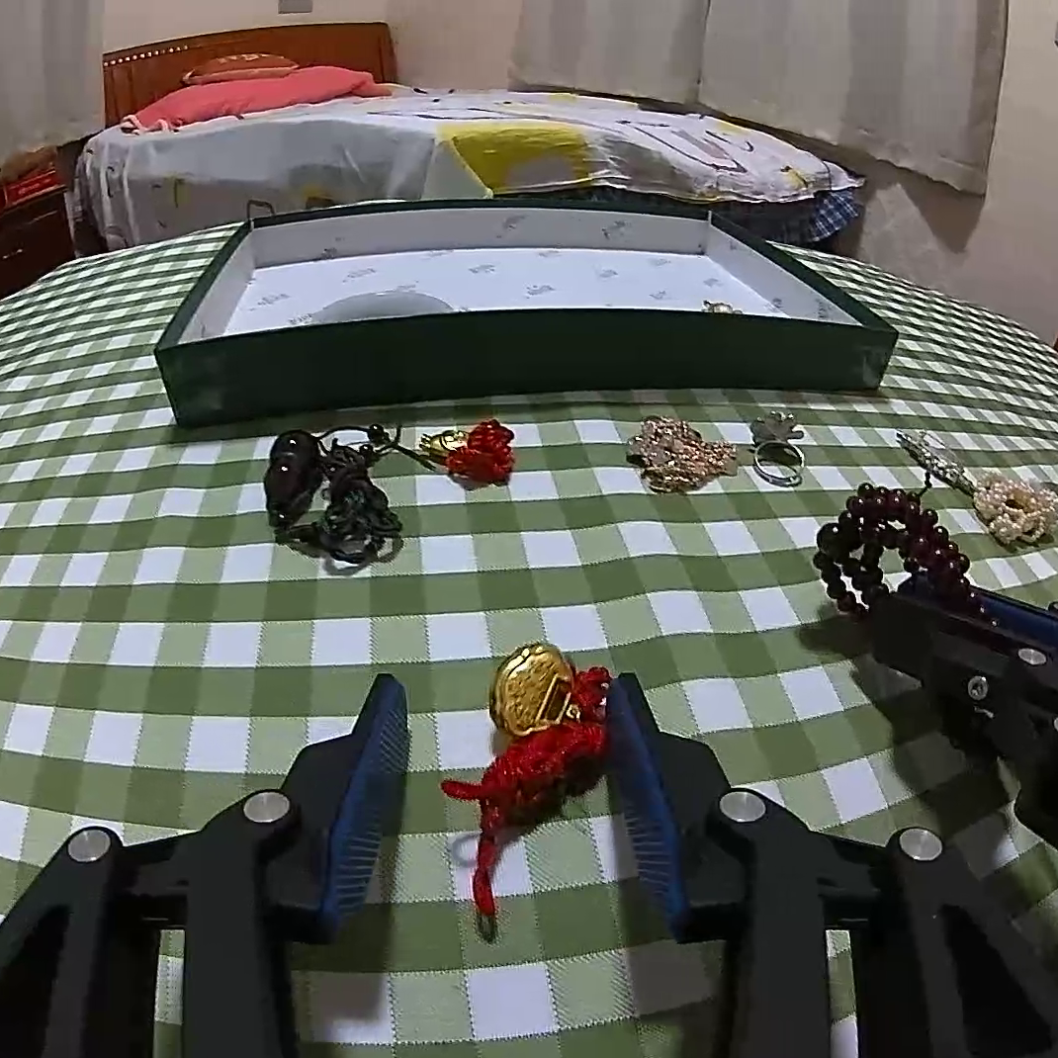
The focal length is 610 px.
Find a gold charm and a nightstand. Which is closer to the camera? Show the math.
Gold charm: at (532, 681), depth ~ 12.0 cm
Nightstand: at (26, 239), depth ~ 129.0 cm
Compare the depths: 12.0 < 129.0
Closer to the camera: gold charm
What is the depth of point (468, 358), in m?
0.211
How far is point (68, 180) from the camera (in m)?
1.460
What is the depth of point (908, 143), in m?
1.064
